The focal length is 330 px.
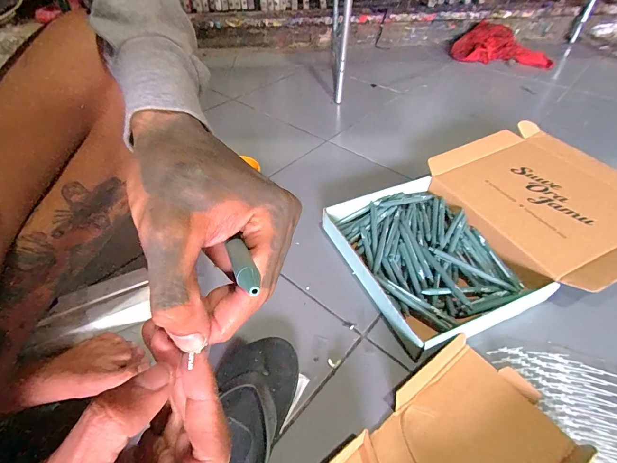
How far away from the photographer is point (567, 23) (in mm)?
1262

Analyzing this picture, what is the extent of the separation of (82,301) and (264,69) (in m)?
1.069

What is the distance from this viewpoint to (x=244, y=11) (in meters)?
1.309

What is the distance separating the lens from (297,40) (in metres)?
1.321

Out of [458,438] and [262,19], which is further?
[262,19]

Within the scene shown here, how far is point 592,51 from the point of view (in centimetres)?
125.0

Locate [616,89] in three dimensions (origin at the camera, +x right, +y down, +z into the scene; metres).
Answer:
(0.956, -0.439, 1.024)

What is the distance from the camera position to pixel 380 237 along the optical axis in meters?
0.602

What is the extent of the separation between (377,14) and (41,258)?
1.408m

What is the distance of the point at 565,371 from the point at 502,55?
115.4 cm

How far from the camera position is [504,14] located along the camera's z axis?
1258mm

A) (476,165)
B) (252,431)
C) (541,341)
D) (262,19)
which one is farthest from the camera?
(262,19)

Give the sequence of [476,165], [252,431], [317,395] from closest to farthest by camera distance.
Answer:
[252,431]
[317,395]
[476,165]

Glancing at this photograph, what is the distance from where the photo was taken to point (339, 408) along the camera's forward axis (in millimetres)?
426

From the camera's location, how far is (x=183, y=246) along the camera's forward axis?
0.152 metres

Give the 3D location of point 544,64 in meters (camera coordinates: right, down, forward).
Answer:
(0.794, -0.562, 1.113)

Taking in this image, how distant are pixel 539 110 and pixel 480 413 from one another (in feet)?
2.918

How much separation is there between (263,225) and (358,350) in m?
0.377

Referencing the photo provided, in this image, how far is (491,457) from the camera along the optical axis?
0.385 m

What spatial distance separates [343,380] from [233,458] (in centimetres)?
16.3

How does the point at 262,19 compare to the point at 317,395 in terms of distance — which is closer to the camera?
the point at 317,395

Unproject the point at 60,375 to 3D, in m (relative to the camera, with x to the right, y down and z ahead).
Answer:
(-0.309, 0.180, 0.411)

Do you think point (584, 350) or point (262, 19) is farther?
point (262, 19)
